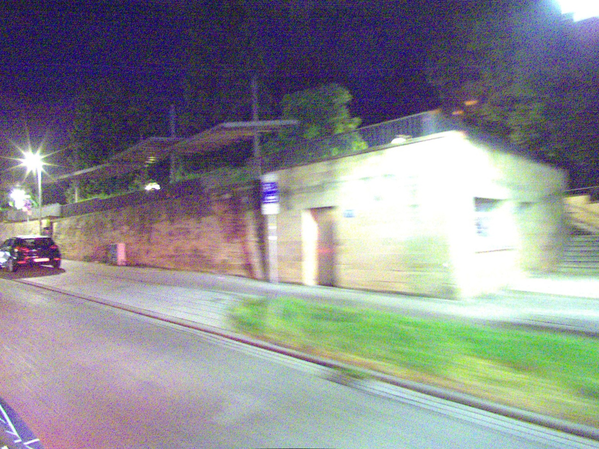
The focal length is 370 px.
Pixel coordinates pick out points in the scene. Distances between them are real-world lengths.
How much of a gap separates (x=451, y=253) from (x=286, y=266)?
4.70 metres

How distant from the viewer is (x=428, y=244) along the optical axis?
8401mm

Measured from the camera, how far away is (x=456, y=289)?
7.96m

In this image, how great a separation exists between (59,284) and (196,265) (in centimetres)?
431

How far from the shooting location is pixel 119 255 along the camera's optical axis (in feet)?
56.0

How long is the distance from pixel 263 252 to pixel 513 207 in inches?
286

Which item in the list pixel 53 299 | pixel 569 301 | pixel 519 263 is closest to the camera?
pixel 569 301

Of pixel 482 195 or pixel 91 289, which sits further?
pixel 91 289

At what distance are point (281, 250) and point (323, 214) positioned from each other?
5.44 ft

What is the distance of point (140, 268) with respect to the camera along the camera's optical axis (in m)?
16.0

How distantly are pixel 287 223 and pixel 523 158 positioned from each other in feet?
23.9

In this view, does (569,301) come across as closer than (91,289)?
Yes

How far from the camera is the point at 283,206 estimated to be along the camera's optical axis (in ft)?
36.7

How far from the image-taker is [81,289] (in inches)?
406

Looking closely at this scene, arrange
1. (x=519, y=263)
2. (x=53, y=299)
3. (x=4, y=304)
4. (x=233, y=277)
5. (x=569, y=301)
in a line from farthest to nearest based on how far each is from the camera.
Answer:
(x=233, y=277), (x=519, y=263), (x=53, y=299), (x=4, y=304), (x=569, y=301)

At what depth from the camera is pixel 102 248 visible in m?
18.8

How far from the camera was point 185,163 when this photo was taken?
31969mm

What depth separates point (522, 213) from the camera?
10.7m

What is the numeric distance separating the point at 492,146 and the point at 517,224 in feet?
7.48

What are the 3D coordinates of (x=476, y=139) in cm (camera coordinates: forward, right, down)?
(909, 430, -202)

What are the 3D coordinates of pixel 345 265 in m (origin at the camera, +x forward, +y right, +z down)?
(9.73, 1.20, 1.05)

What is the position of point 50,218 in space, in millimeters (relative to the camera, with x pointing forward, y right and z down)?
(23895, -16014, -393)

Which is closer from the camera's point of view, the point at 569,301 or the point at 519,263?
the point at 569,301
